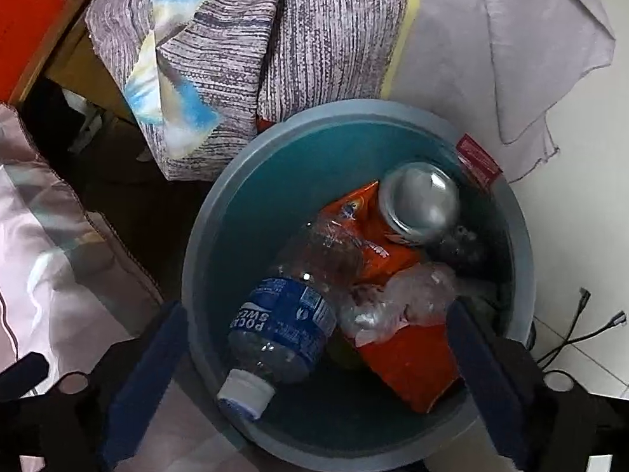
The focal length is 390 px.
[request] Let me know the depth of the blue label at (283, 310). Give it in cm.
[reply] 23.6
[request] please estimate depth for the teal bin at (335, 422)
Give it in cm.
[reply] 24.1
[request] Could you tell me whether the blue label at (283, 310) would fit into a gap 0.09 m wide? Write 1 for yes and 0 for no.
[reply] 1
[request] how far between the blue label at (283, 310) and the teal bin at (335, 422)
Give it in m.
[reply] 0.093
